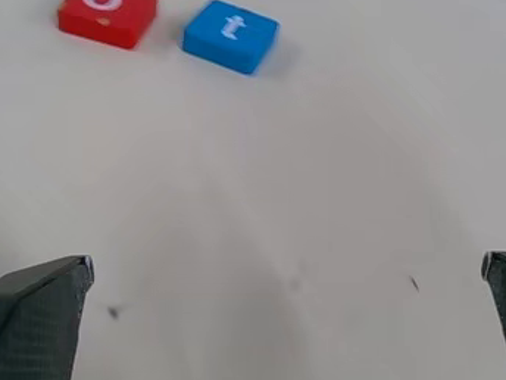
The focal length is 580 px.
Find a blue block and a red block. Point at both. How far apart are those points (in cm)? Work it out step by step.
Blue block: pixel (230, 36), depth ≈ 22.9 cm
Red block: pixel (105, 11), depth ≈ 22.9 cm
Gap across the image ≈ 5.1 cm
Depth gap = 22.9 − 22.9 = 0.0 cm
Distance = √(gap across the image² + depth gap²) = √(5.1² + 0.0²) = 5.1 cm
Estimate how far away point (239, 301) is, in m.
0.163
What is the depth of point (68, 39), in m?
0.236
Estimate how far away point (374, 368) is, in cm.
15.3
